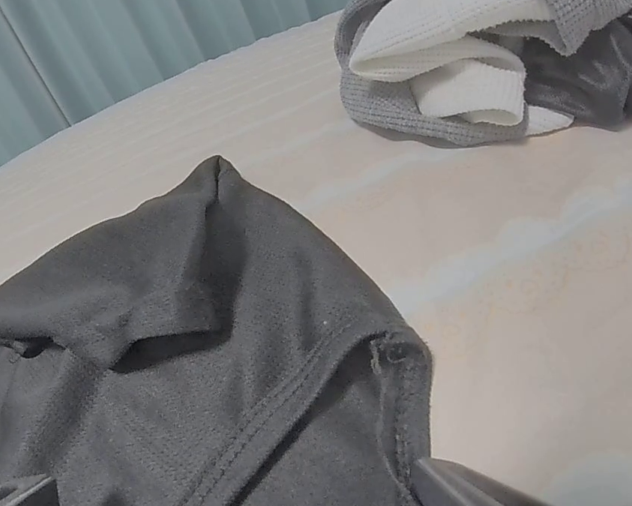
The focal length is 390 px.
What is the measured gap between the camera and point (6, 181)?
2.082 feet

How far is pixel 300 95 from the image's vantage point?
13.53 inches

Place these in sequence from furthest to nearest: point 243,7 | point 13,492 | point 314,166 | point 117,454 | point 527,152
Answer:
point 243,7 → point 314,166 → point 527,152 → point 117,454 → point 13,492

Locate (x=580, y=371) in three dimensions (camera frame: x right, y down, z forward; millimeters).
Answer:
(66, 27, 87)

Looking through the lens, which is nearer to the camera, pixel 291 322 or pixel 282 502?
pixel 282 502

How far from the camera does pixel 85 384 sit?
0.116m

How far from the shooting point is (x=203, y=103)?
1.501ft

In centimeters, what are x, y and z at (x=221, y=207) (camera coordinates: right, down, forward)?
(-4.0, -2.0, 16.5)

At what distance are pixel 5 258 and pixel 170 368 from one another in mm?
255

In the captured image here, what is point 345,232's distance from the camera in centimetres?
15.5

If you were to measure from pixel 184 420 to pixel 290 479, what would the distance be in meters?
0.037

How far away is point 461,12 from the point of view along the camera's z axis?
0.518 feet

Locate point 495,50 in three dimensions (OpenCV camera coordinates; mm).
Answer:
(86, -93, 169)

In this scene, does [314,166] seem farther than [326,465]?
Yes

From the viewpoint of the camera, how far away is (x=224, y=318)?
0.123 metres

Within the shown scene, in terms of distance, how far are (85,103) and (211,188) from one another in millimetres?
1488

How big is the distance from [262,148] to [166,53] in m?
1.277

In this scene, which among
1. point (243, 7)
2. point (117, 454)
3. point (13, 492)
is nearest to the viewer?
point (13, 492)

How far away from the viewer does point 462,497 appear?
0.069 m

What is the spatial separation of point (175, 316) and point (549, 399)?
105mm

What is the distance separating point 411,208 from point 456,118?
0.063 meters

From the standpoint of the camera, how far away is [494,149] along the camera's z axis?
0.583 feet

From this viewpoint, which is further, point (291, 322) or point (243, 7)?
point (243, 7)
